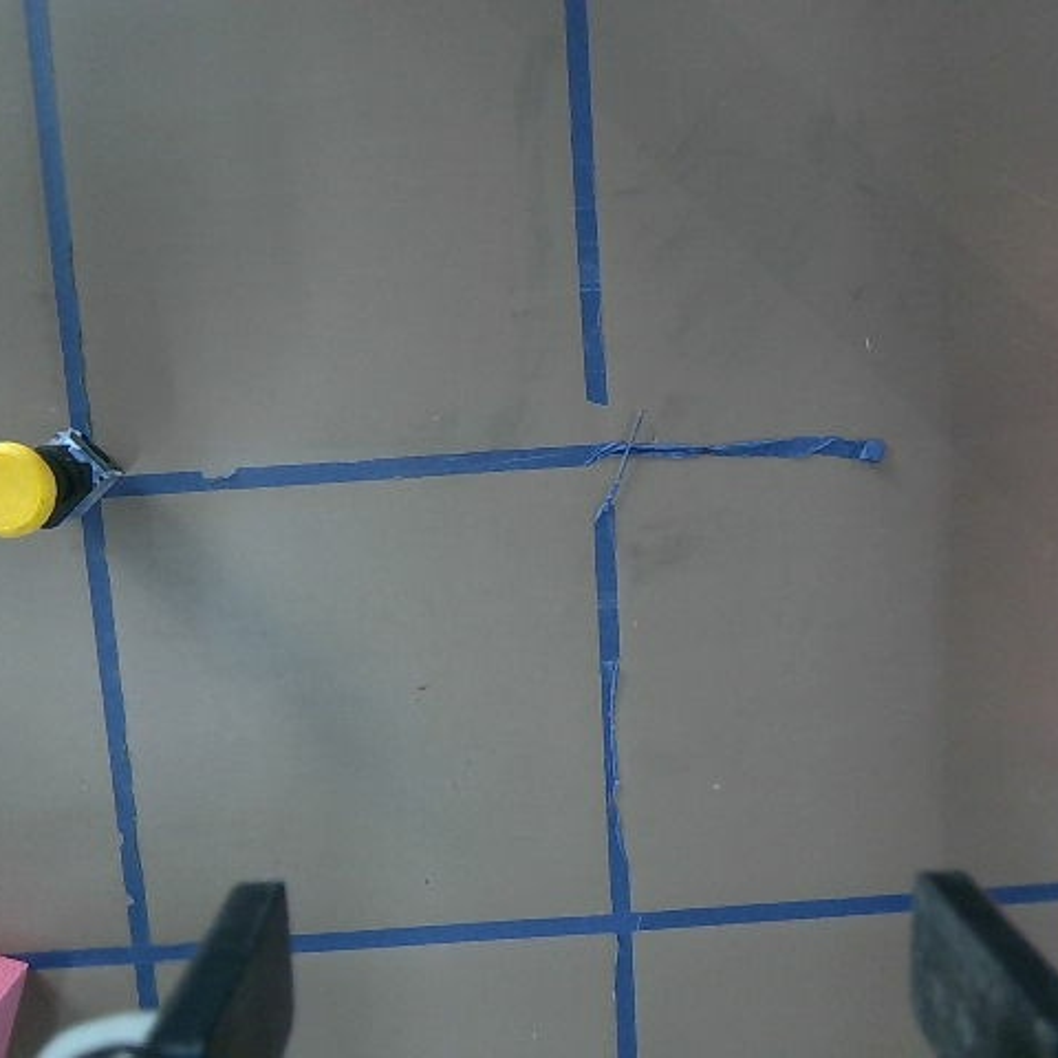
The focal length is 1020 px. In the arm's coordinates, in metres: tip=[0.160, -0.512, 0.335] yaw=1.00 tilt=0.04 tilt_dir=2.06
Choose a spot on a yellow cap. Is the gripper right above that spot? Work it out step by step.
Yellow cap: at (7, 486)
Where the gripper would land: (537, 604)
Gap right in the picture: about -0.211 m
Gap up in the picture: about 0.064 m
Picture right, in the arm's axes = (cos(yaw), sin(yaw)) = (cos(1.00), sin(1.00)) = (0.540, 0.841)
Picture up, in the arm's axes = (-sin(yaw), cos(yaw)) = (-0.841, 0.540)
Move = gap right * picture right + gap up * picture up = -0.211 * (0.540, 0.841) + 0.064 * (-0.841, 0.540) = (-0.168, -0.143) m
Goal = tip + move = (0.160, -0.512) + (-0.168, -0.143) = (-0.008, -0.655) m
Distance to move = sqrt((-0.168)^2 + (-0.143)^2) = 0.221 m
Lined up (within 0.02 m)? 0.221 >= 0.02, so no
